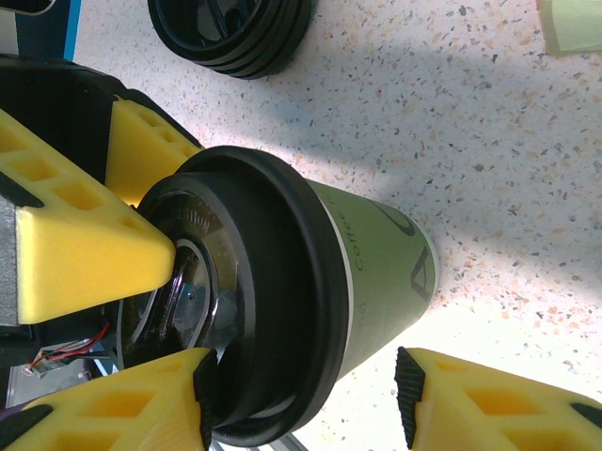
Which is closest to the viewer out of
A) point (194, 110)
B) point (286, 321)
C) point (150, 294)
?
point (286, 321)

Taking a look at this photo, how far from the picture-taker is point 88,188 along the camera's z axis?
0.331 feet

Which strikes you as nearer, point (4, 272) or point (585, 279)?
point (4, 272)

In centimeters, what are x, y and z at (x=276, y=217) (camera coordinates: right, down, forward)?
(-0.6, -0.3, 9.1)

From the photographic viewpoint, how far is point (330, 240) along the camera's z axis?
8.9 cm

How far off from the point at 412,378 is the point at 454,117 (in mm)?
133

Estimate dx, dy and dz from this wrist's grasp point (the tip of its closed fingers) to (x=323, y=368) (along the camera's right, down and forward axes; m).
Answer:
(0.003, -0.003, -0.010)

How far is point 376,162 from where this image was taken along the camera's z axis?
0.199 metres

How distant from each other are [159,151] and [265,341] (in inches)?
3.96

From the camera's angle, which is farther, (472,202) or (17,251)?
(472,202)

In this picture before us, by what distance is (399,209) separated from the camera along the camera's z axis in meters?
0.190

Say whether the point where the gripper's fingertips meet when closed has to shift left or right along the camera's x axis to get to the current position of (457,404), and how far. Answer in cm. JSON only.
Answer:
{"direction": "right", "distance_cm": 2.5}

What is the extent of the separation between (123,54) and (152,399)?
0.435 meters

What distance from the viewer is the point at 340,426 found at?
211mm

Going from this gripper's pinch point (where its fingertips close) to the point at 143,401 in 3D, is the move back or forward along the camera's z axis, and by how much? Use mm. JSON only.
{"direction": "back", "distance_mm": 21}

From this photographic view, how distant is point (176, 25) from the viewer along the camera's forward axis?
22.3 cm

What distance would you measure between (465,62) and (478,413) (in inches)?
6.31

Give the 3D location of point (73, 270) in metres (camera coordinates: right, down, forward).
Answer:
(-0.058, 0.010, 0.093)

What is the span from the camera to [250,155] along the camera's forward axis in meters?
0.099

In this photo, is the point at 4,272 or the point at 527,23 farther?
the point at 527,23

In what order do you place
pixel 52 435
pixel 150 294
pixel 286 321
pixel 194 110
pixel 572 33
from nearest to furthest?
pixel 52 435 → pixel 286 321 → pixel 150 294 → pixel 572 33 → pixel 194 110

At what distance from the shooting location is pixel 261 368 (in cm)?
8.1

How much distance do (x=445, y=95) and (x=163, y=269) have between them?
149mm

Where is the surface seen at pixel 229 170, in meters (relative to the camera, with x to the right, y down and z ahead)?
(-0.020, -0.017, 0.104)

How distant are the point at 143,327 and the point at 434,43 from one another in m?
0.179

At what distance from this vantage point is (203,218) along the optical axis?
9.6 centimetres

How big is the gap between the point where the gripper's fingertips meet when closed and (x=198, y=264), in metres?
0.039
